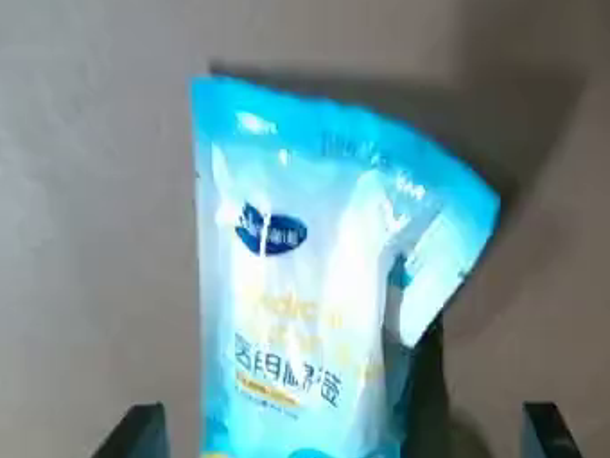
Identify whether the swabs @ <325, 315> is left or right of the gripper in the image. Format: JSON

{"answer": "left"}

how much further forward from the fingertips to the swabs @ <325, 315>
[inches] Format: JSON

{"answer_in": 2.2}

